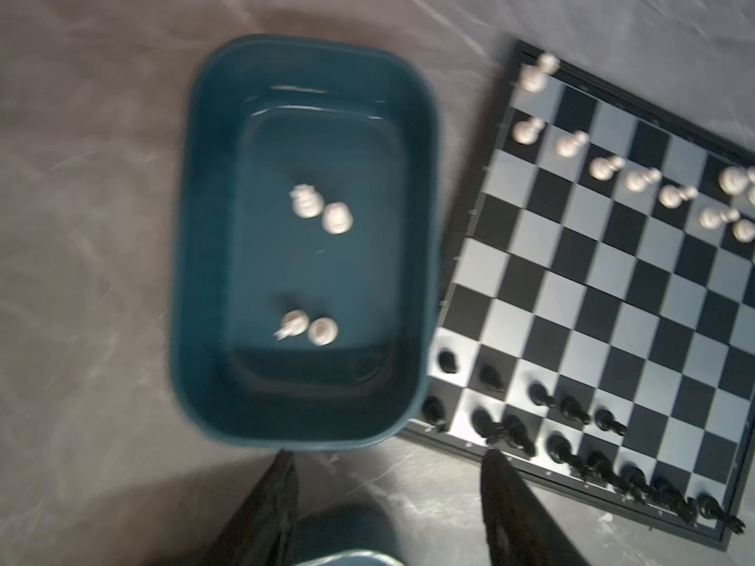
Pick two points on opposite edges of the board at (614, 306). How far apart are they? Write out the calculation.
Real span ≈ 31.5 cm
Endpoints: (549, 488), (683, 119)
Span in pixels = √((683 − 549)² + (488 − 119)²) = 393 px
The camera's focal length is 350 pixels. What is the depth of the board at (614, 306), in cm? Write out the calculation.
Distance from the camera = focal length × real span ÷ span in pixels = 350 × 31.5 ÷ 393 = 28.1 cm
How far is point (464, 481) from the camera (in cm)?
30.1
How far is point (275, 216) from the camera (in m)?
0.28
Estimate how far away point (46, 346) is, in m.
0.27
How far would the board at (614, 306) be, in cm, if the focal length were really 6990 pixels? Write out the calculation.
Distance from the camera = focal length × real span ÷ span in pixels = 6990 × 31.5 ÷ 393 = 560.3 cm
